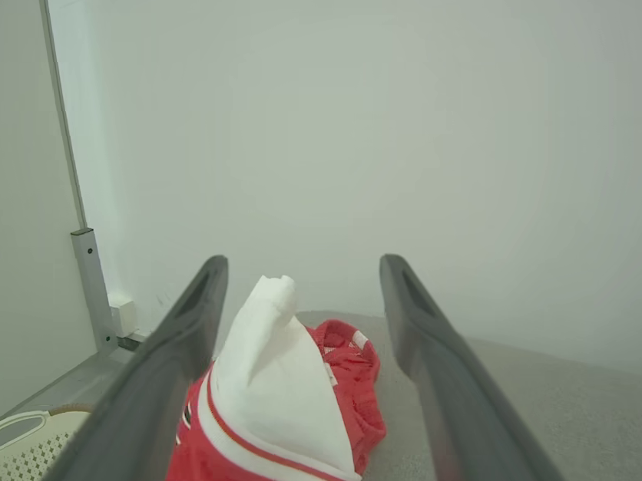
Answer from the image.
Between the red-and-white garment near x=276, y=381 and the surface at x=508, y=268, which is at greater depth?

the surface at x=508, y=268

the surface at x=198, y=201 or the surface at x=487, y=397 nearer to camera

the surface at x=487, y=397

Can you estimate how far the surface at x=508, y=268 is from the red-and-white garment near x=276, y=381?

approximately 47.9 cm

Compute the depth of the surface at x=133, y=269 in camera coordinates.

approximately 90.9 cm

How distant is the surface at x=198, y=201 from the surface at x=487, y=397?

approximately 77.4 cm

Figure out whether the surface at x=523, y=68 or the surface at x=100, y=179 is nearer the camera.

the surface at x=523, y=68

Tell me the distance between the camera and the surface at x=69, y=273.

approximately 81.7 cm

